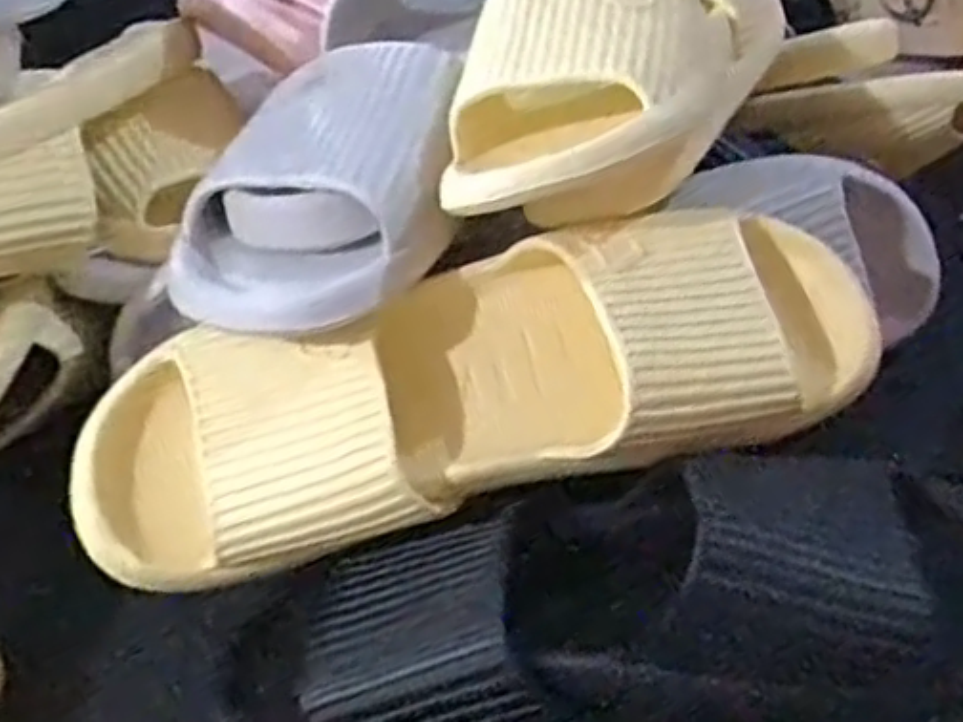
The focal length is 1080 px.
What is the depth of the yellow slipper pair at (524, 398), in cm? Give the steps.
Edge pixels: (67, 497), (863, 288)
Physical span ~ 32.2 cm
Span in the image = sqrt((863 - 67)**2 + (497 - 288)**2) = 823 px
Depth = focal length * physical span / span in the image = 1080 * 32.2 / 823 = 42.3 cm
